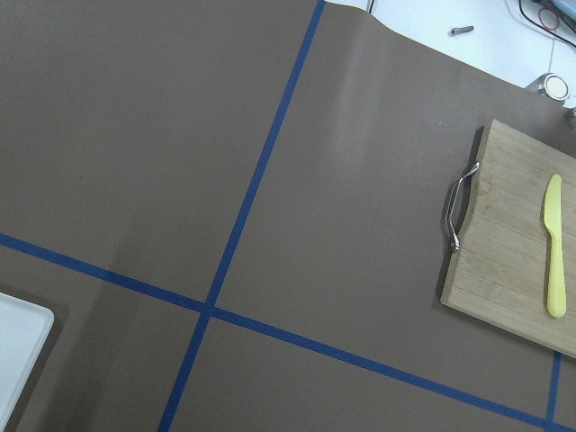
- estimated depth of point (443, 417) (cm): 44.0
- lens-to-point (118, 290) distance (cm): 40.1
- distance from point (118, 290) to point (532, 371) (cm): 45.7
